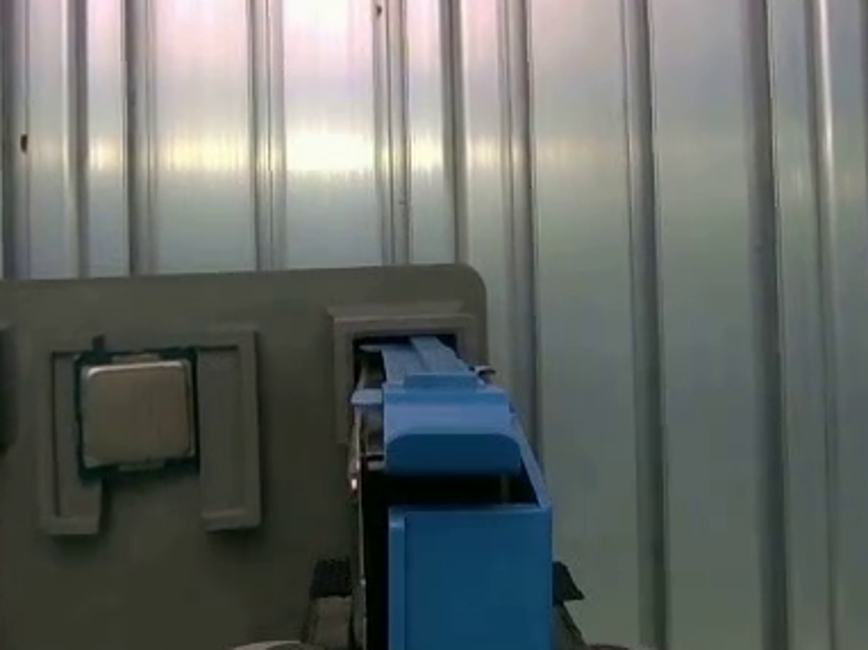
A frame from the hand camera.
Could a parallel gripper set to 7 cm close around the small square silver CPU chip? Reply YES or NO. YES
